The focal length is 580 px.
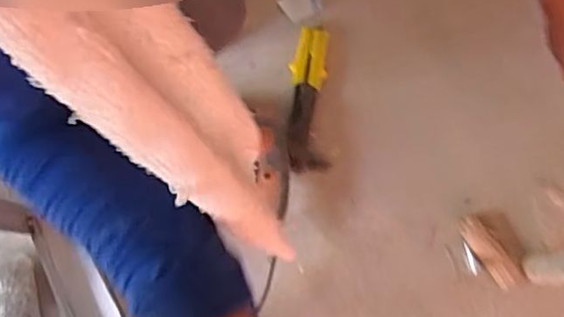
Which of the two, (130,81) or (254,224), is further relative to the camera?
(254,224)

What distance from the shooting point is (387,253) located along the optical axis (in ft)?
2.959

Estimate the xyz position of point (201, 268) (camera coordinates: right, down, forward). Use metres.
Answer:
(-0.049, 0.067, 0.359)

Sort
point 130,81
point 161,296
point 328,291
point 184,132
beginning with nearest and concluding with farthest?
point 130,81
point 184,132
point 161,296
point 328,291

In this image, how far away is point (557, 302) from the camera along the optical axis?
860 mm

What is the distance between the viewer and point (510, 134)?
0.942m

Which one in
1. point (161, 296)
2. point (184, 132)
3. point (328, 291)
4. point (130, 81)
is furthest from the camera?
point (328, 291)

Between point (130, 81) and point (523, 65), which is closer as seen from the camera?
point (130, 81)

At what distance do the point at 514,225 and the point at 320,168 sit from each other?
327 mm

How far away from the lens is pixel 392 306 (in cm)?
88.5

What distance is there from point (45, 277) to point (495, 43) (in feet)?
2.739

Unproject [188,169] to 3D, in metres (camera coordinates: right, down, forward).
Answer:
(-0.051, 0.006, 0.319)

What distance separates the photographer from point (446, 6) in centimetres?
98.2

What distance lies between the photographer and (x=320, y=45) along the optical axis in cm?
97.8

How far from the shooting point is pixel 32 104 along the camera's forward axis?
343mm

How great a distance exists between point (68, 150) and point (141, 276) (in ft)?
0.292

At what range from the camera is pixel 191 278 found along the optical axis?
1.152ft

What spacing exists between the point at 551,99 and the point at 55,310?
2.844ft

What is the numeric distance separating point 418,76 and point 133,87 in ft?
2.508

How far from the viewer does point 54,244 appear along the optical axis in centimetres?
96.3

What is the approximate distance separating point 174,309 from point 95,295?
64.9 cm

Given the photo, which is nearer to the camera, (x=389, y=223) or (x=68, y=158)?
(x=68, y=158)

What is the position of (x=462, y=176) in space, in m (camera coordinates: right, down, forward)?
(0.298, 0.029, 0.934)
